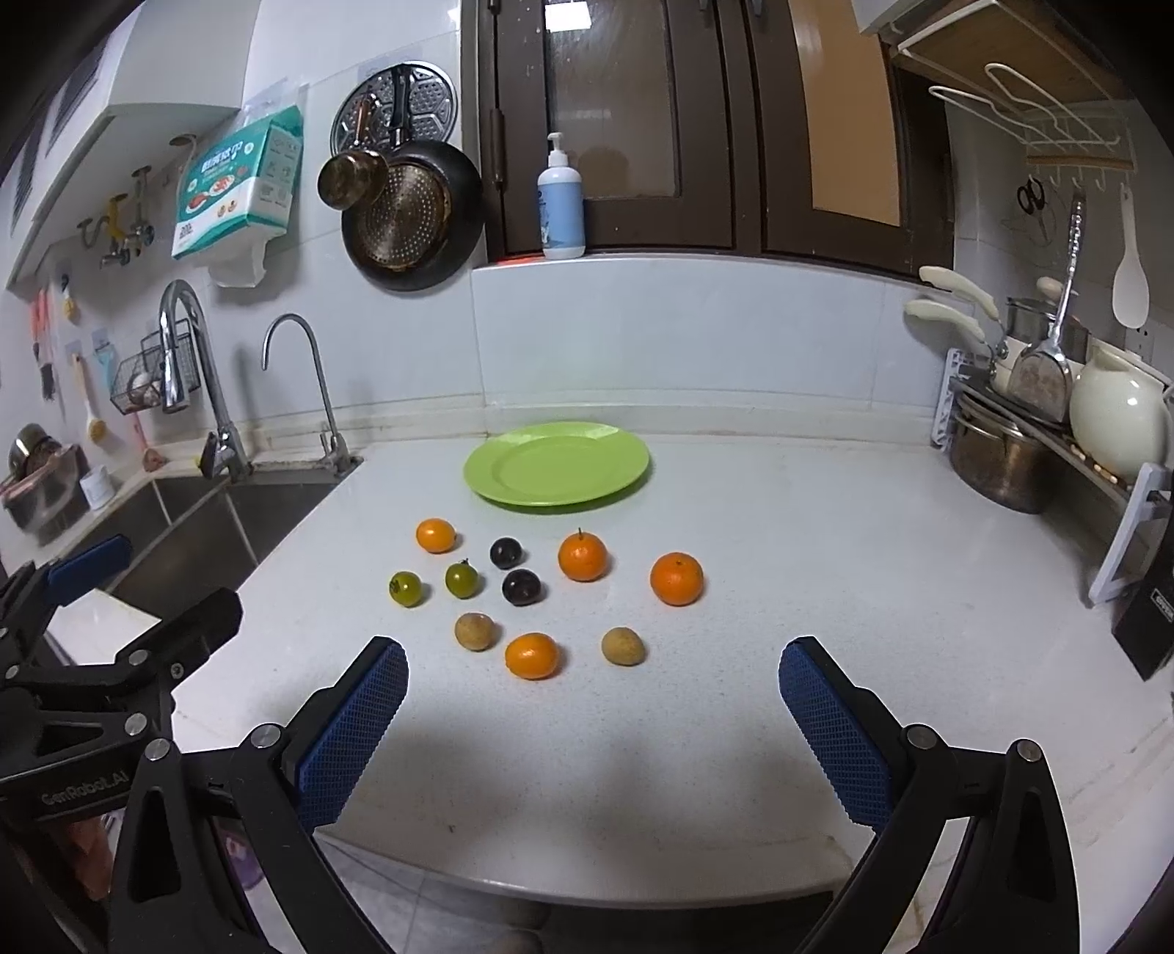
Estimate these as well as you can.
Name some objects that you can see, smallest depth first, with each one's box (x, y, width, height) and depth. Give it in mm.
dark purple grape: [502, 569, 40, 38]; 337 mm
dark purple grape: [489, 537, 34, 33]; 380 mm
black frying pan: [342, 79, 142, 212]; 472 mm
green plate: [464, 422, 185, 85]; 555 mm
metal faucet: [262, 313, 91, 163]; 596 mm
metal faucet: [158, 279, 94, 202]; 598 mm

